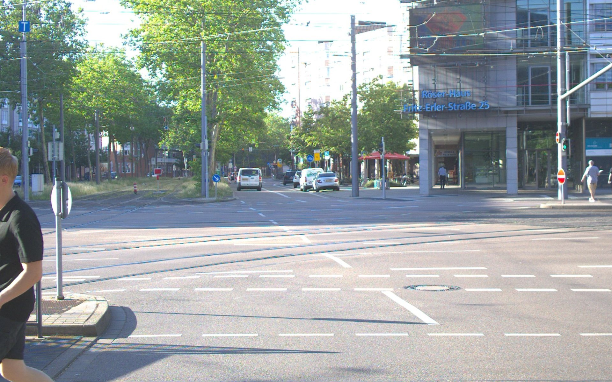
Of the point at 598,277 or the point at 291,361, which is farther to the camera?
the point at 598,277

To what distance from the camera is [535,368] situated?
8.58m

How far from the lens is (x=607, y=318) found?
11618 mm

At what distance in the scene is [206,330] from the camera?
1084 cm

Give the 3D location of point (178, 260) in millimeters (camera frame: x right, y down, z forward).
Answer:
(-2234, 1301, 19452)

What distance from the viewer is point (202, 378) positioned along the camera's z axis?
8192 millimetres

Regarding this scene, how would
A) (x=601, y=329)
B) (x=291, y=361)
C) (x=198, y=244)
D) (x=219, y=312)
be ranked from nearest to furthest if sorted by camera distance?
(x=291, y=361)
(x=601, y=329)
(x=219, y=312)
(x=198, y=244)

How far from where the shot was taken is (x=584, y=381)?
8.13m

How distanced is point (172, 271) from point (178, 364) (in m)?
8.91

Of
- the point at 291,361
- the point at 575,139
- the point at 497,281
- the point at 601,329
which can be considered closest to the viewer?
the point at 291,361

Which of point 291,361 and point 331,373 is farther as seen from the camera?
point 291,361

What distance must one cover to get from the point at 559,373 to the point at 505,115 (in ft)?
183

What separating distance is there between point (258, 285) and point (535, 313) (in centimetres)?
434

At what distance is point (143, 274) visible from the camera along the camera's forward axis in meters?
17.0

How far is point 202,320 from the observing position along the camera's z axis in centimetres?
1144

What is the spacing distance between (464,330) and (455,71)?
54456 millimetres

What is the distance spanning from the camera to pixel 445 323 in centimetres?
1109

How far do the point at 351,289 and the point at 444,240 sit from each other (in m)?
10.1

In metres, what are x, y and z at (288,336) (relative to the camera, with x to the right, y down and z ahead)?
(-0.14, 1.39, 10.20)

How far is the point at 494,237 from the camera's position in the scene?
984 inches

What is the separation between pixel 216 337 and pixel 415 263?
27.7 feet

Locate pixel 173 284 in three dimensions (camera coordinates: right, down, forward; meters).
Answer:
(-1.81, 1.35, 15.13)
